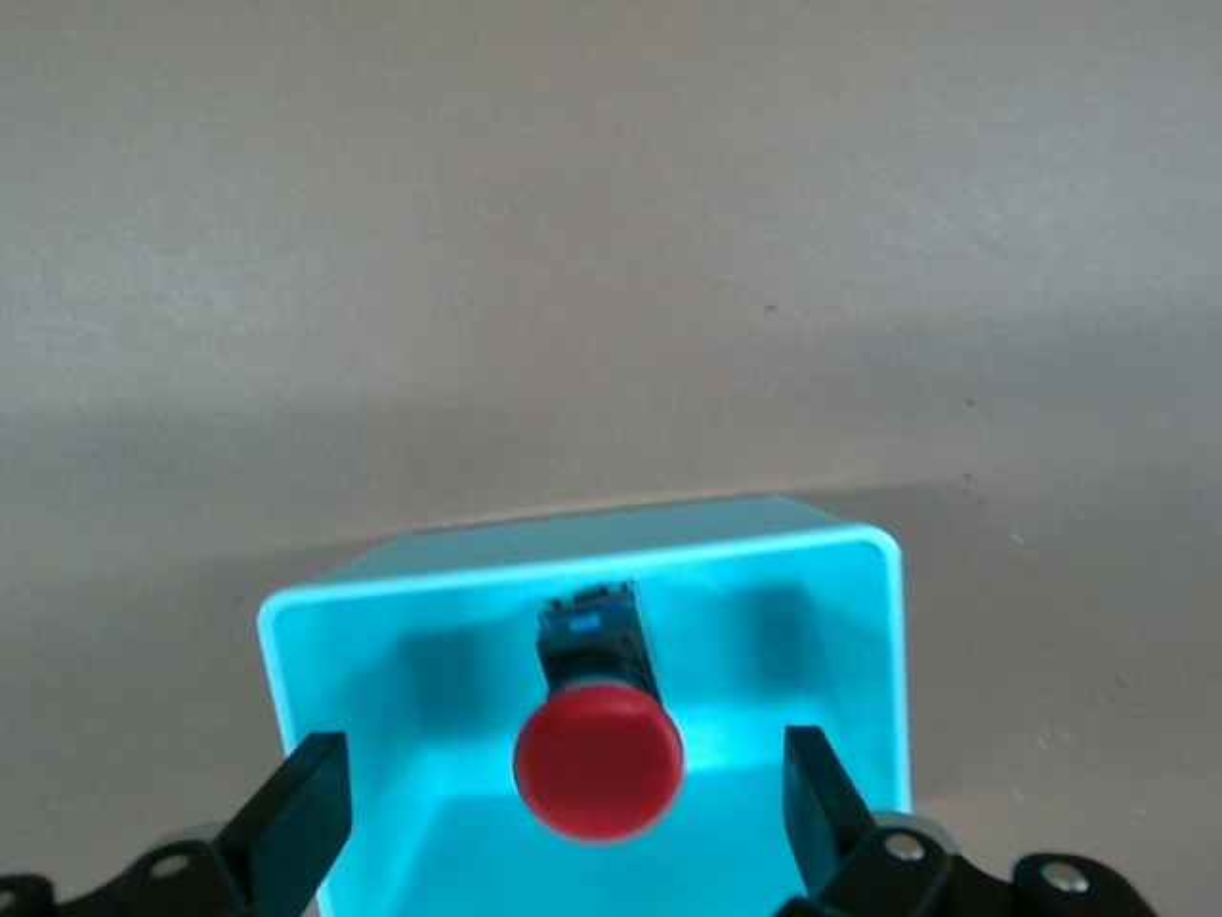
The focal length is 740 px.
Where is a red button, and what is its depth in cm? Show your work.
Location: (600, 749)
Endpoints: (514, 762), (682, 762)
Apparent span = 682 - 514 = 168 px
True span: about 3.7 cm
Distance from the camera = focal length * true span / apparent span = 740 * 3.7 / 168 = 16.3 cm
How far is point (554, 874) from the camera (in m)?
0.213
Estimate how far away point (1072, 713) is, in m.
0.249
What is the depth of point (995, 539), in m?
0.237
